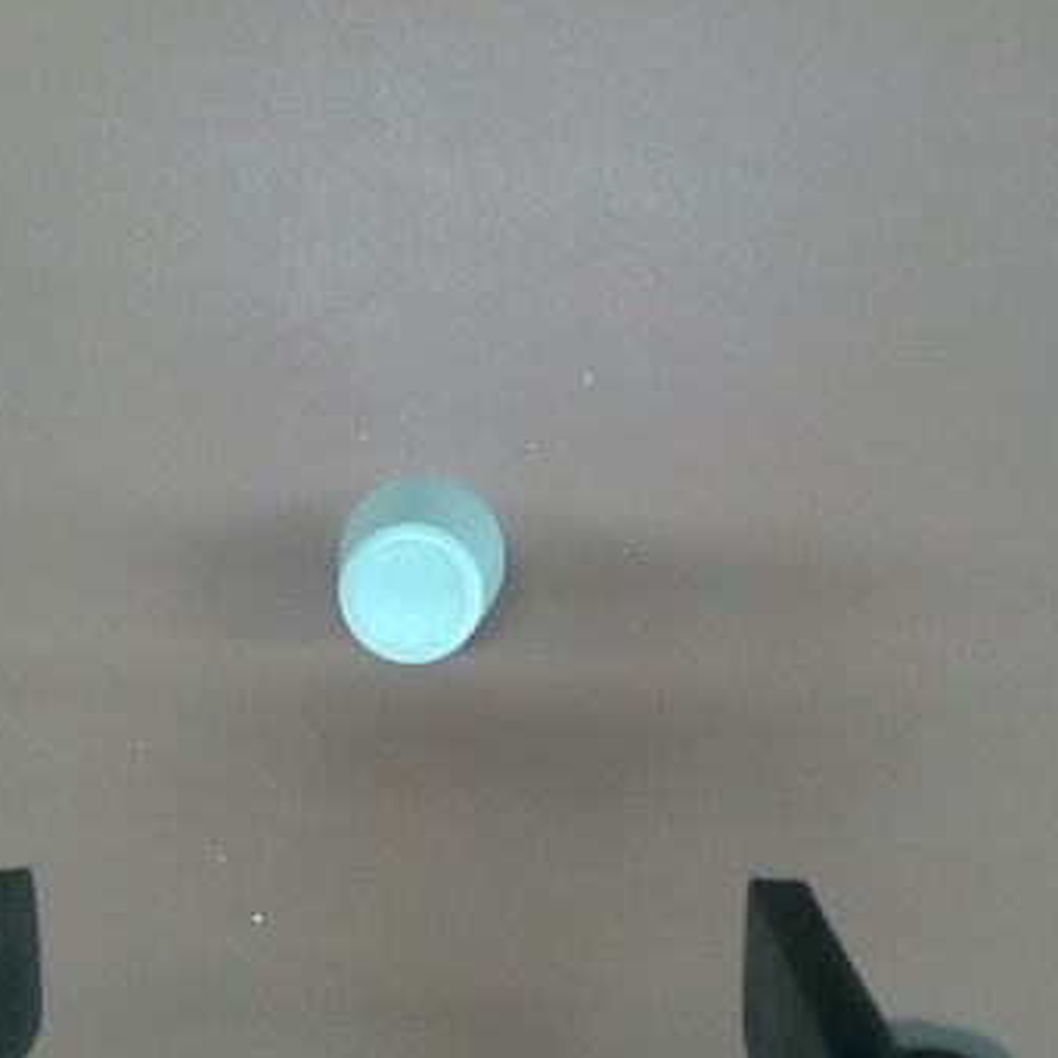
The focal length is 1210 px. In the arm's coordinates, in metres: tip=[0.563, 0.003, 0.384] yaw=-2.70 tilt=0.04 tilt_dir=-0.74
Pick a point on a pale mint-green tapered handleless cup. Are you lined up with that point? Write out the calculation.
Pale mint-green tapered handleless cup: at (423, 560)
Where the gripper would land: (459, 563)
Offset right in the picture ≈ -0.013 m
Offset up in the picture ≈ 0.002 m
Picture right, in the arm's axes = (cos(yaw), sin(yaw)) = (cos(-2.70), sin(-2.70)) = (-0.904, -0.427)
Picture up, in the arm's axes = (-sin(yaw), cos(yaw)) = (0.427, -0.904)
Move = offset right × picture right + offset up × picture up = -0.013 × (-0.904, -0.427) + 0.002 × (0.427, -0.904) = (0.013, 0.004) m
Target = tip + move = (0.563, 0.003) + (0.013, 0.004) = (0.576, 0.007) m
Distance to move = √(0.013² + 0.004²) = 0.014 m
Lined up (within 0.02 m)? 0.014 < 0.02, so yes
